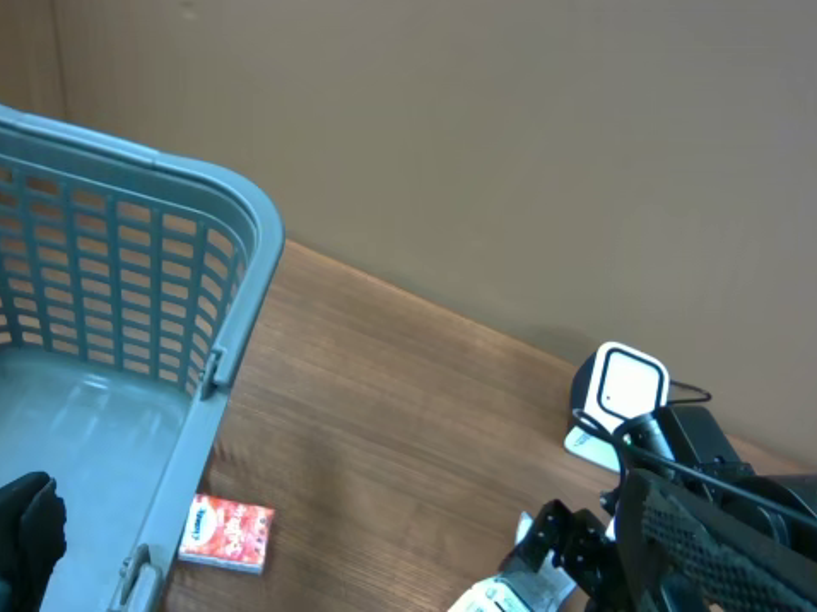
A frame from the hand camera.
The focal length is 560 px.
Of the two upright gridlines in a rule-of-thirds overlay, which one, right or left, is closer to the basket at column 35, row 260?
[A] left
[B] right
A
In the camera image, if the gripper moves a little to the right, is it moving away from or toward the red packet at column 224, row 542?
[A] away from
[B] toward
A
